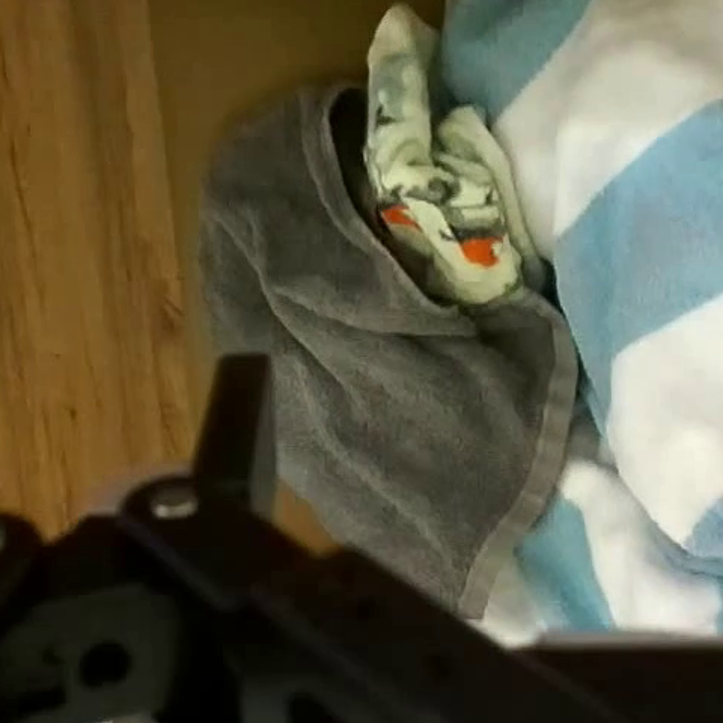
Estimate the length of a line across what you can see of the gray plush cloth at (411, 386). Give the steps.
Actual span ≈ 32.2 cm
Edges: (213, 165), (532, 521)
Span in pixels = √((532 − 213)² + (521 − 165)²) = 478 px
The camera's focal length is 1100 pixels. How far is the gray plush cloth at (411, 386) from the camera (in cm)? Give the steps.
Distance = focal length × actual span / span in pixels = 1100 × 32.2 / 478 = 74.1 cm
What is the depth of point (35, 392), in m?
1.53
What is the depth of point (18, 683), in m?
0.11
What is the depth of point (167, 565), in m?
0.11
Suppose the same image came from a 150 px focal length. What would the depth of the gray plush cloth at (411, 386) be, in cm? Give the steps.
Distance = focal length × actual span / span in pixels = 150 × 32.2 / 478 = 10.1 cm
